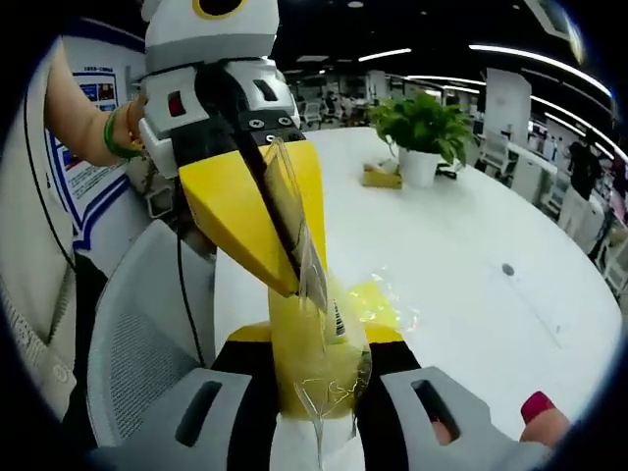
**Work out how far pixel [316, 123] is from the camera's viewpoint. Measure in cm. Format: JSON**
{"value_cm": 490.0}

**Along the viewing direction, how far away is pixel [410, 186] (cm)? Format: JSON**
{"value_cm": 64.5}

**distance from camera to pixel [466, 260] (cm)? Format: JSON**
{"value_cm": 36.1}

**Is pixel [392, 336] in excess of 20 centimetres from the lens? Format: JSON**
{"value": false}

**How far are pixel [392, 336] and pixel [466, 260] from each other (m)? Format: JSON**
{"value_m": 0.403}

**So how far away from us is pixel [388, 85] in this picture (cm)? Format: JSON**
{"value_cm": 420.8}

